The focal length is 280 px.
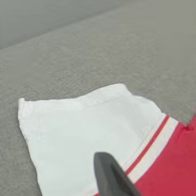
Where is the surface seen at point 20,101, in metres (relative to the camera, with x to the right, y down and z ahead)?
(-0.074, 0.002, 0.262)

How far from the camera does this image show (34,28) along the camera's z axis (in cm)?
69.2

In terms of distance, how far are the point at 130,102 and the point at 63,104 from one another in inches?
2.49

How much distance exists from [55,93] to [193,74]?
171 millimetres

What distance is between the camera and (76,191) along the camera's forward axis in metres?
0.212

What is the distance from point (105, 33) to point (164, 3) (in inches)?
6.00

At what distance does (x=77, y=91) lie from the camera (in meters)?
0.296

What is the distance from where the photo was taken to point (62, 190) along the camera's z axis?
0.209 metres

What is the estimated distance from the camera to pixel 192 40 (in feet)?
1.383

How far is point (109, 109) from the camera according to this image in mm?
276

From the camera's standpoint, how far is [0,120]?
0.250 metres

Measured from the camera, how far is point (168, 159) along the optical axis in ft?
0.837

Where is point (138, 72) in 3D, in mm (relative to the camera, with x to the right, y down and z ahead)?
(43, -28, 341)

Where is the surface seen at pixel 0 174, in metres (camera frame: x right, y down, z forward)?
(-0.077, 0.060, 0.209)

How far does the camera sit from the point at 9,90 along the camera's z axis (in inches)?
11.03
